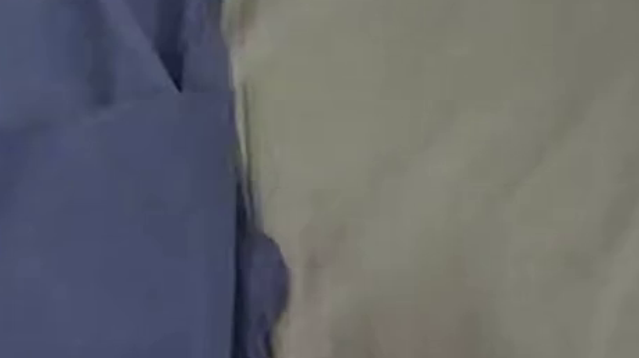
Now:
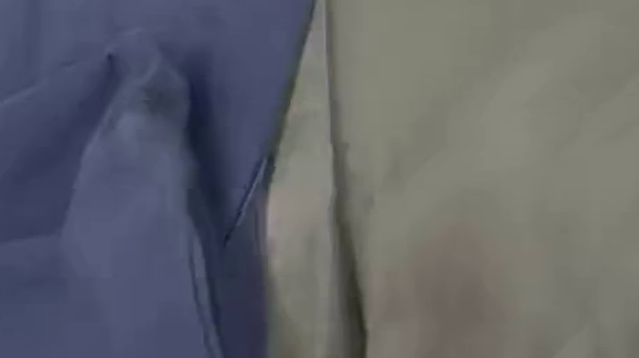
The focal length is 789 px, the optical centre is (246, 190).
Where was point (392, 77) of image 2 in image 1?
[310, 180]
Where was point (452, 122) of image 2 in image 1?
[369, 218]
